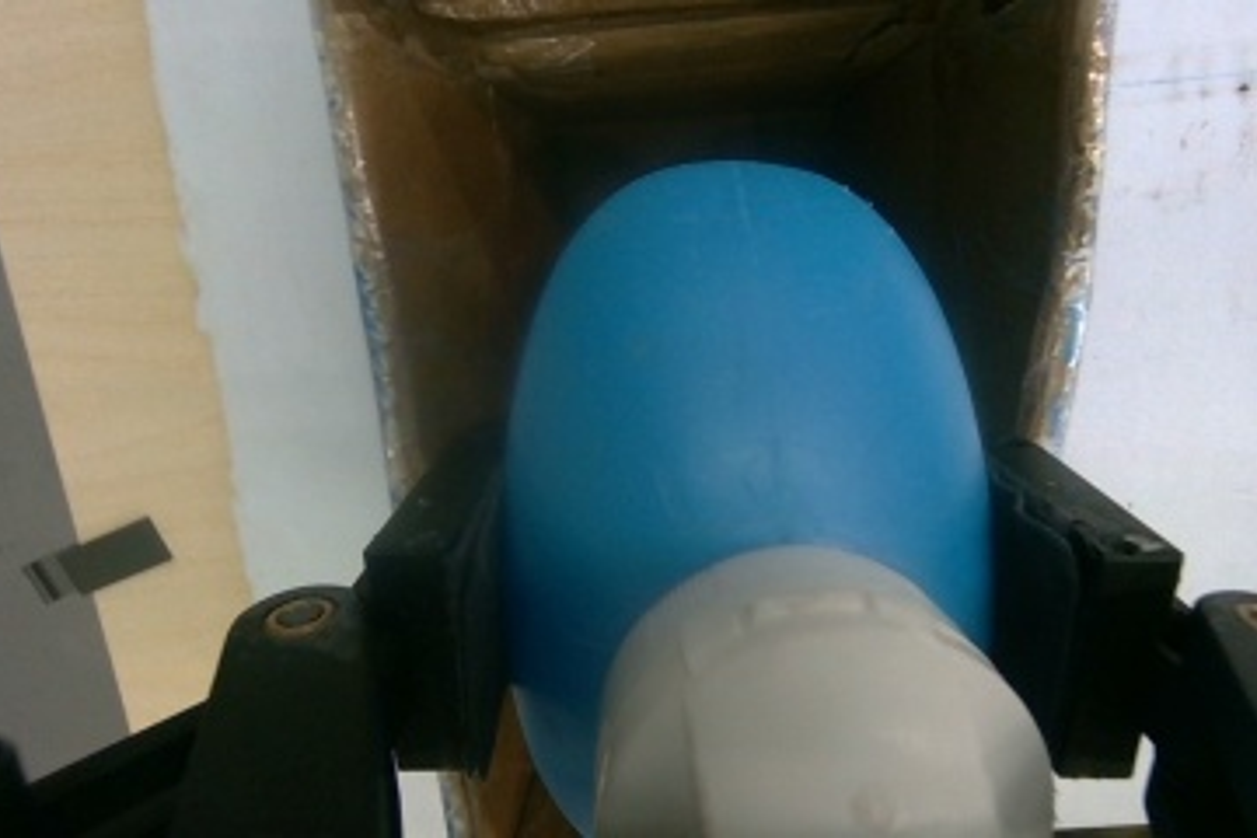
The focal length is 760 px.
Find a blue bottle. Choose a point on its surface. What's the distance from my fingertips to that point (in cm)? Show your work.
Where the fingertips would meet: at (725, 470), depth ≈ 11.4 cm
Blue bottle: at (745, 410), depth ≈ 7.5 cm
Ahead = object depth − fingertip depth = 7.5 − 11.4 = -3.9 cm
Right of the fingertips ≈ -0.1 cm
Down from the fingertips ≈ -0.8 cm
Straight-line distance = √(ahead² + right² + down²) = √((-3.9)² + (-0.1)² + (-0.8)²) = 4.0 cm
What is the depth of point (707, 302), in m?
0.08
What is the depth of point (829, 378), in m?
0.08
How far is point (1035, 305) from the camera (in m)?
0.11
